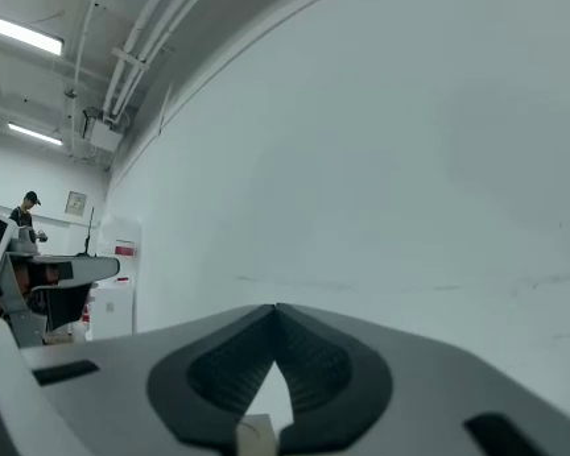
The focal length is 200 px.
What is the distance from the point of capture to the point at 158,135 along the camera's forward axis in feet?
4.29

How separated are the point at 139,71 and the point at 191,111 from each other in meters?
1.07

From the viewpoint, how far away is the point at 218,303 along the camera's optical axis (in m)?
0.57

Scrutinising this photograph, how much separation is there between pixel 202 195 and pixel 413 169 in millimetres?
678

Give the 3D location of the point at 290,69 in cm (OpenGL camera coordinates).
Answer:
(2.4, 50.9, -52.5)

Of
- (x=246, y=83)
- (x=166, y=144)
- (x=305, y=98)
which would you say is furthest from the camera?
(x=166, y=144)

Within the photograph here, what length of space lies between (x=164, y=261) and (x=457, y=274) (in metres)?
1.03

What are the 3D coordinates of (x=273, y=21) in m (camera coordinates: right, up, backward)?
(-0.041, 0.931, -0.630)

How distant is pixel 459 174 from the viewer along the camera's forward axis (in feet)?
0.86

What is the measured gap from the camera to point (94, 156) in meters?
2.98

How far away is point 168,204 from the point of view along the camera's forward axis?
92.0 centimetres

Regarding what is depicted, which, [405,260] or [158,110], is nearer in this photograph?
[405,260]

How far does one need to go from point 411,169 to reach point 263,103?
1.655 feet

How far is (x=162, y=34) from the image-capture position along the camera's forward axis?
91.1 centimetres

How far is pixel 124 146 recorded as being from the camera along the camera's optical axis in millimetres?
2646

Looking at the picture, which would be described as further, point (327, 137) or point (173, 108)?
point (173, 108)

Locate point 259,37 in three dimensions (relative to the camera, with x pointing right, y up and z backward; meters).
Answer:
(-0.112, 0.878, -0.679)

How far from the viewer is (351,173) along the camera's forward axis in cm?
38.1

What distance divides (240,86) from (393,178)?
2.350 feet

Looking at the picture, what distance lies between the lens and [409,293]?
0.969ft

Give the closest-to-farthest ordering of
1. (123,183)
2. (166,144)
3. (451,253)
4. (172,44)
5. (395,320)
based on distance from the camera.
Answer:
(451,253) < (395,320) < (166,144) < (172,44) < (123,183)

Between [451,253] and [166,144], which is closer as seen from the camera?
[451,253]

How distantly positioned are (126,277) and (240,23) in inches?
72.99
